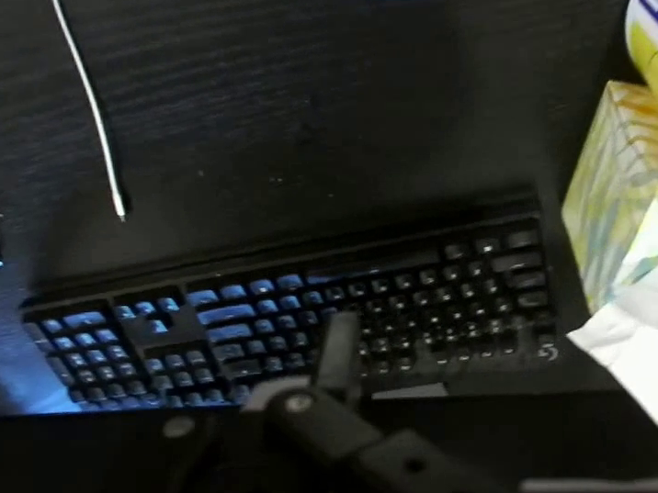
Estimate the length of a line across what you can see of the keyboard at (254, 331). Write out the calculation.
True span ~ 43.0 cm
Edge pixels: (47, 363), (550, 287)
Span in the image = sqrt((550 - 47)**2 + (363 - 287)**2) = 509 px
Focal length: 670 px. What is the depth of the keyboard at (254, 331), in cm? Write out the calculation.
Depth = focal length * true span / span in the image = 670 * 43.0 / 509 = 56.6 cm
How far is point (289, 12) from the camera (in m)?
0.430
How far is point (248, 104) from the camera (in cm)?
46.9
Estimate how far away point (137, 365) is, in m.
0.585
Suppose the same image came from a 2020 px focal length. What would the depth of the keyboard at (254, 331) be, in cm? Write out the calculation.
Depth = focal length * true span / span in the image = 2020 * 43.0 / 509 = 170.6 cm
